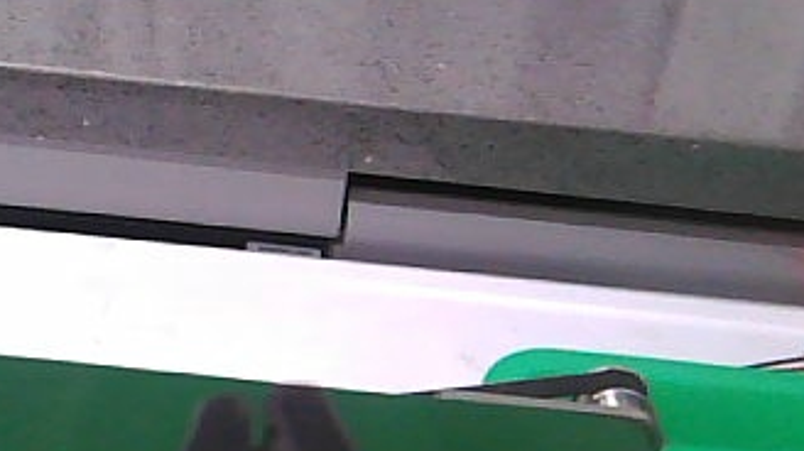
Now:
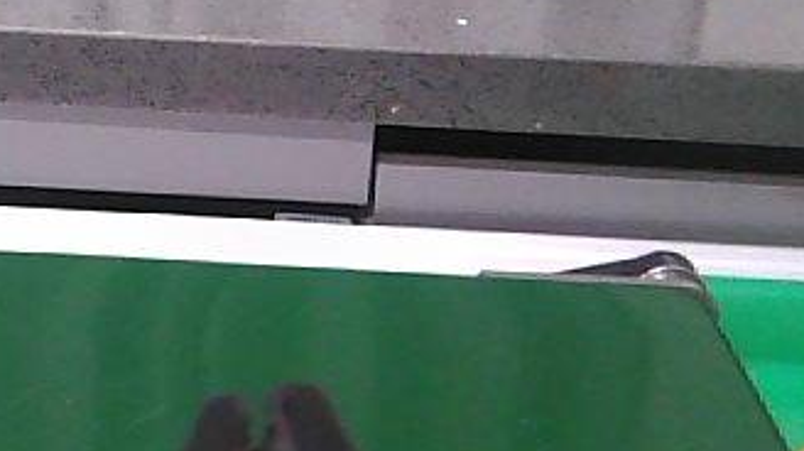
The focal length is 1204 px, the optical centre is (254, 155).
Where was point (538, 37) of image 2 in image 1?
[513, 91]
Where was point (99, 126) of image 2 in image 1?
[75, 154]
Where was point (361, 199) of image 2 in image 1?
[332, 232]
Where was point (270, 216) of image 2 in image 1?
[242, 246]
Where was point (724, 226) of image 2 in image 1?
[681, 277]
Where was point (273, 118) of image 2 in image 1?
[248, 157]
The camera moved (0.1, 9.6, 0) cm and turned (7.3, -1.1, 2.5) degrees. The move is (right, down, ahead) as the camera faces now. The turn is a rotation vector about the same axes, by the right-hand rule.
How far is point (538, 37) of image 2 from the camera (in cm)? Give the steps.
Same point in image 1: (513, 91)
Lens distortion: small
Without the rotation = (513, 91) rotated by (-7.3, 1.1, -2.5) degrees = (538, 233)
Disparity in y = 233 − 37 = 196 px
Pixels from centre = 233 − 155 = 78 px
Depth = (focal length × move down − pixels from centre × move ahead) / disparity = (1204 × 9.6 − 78 × 0) / 196 = (11558.4 − 0) / 196 = 11558.4 / 196 = 59.0 cm
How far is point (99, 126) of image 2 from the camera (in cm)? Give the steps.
Same point in image 1: (75, 154)
Lens distortion: small
Without the rotation = (75, 154) rotated by (-7.3, 1.1, -2.5) degrees = (101, 315)
Disparity in y = 315 − 126 = 189 px
Pixels from centre = 315 − 155 = 160 px
Depth = (focal length × move down − pixels from centre × move ahead) / disparity = (1204 × 9.6 − 160 × 0) / 189 = (11558.4 − 0) / 189 = 11558.4 / 189 = 61.2 cm
